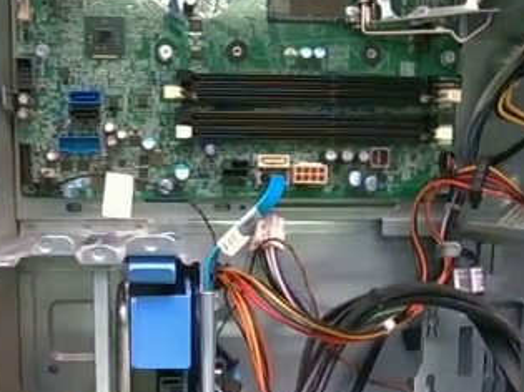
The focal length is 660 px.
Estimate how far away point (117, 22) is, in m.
0.36
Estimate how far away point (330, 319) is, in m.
0.36
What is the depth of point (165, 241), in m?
0.23
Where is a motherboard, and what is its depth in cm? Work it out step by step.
Location: (198, 58)
Edge pixels: (15, 30), (423, 30)
Apparent size = 423 − 15 = 408 px
True size ≈ 22.5 cm
Depth = focal length × true size ÷ apparent size = 660 × 22.5 ÷ 408 = 36.4 cm
